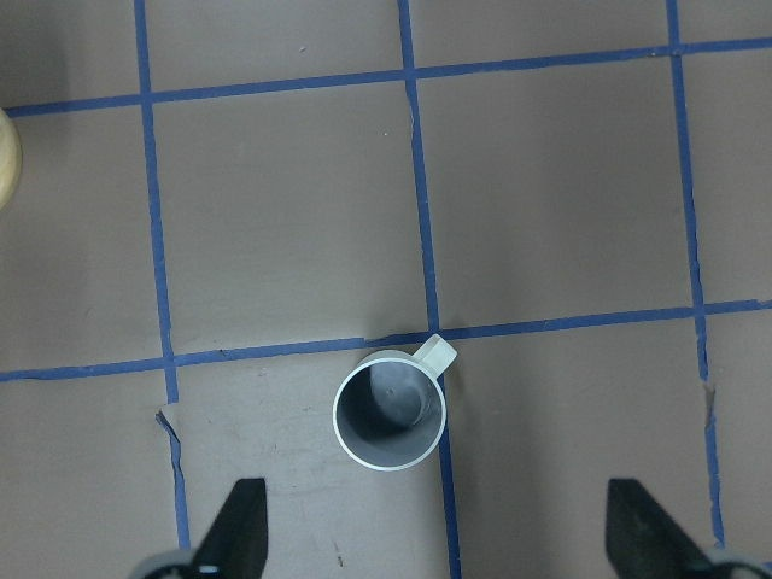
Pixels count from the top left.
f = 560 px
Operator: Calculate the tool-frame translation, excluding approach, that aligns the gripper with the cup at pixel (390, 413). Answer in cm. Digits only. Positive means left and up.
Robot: +1.4, -8.9
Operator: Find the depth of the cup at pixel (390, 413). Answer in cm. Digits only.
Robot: 50.1
